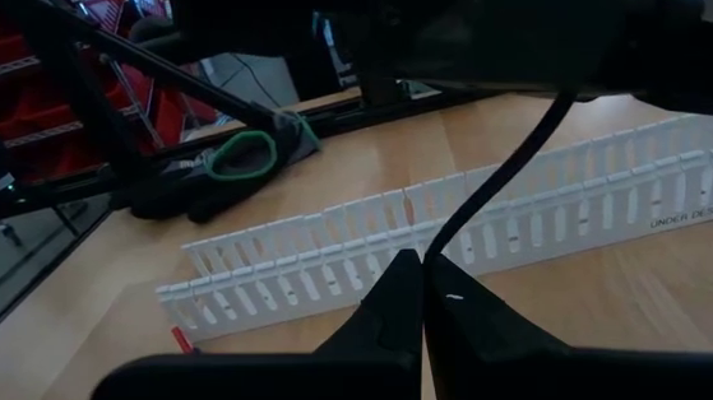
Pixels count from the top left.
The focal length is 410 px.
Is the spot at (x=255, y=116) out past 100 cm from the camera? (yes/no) no
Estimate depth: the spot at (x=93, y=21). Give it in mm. 481 mm
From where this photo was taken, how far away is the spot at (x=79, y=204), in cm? 60.6 cm
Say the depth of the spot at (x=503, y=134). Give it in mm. 408 mm
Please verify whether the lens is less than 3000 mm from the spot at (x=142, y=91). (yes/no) yes
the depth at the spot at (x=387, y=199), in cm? 28.1 cm
